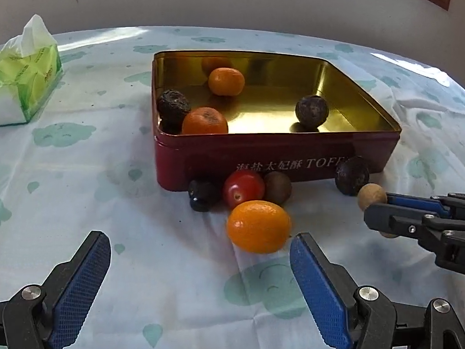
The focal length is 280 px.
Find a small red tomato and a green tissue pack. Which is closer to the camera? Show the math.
Small red tomato: at (245, 185), depth ≈ 19.3 cm
Green tissue pack: at (8, 91), depth ≈ 25.1 cm
Compare the depths: 19.3 < 25.1
Closer: small red tomato
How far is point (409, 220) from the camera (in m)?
0.135
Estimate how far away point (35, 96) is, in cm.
28.5
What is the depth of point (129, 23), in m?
0.663
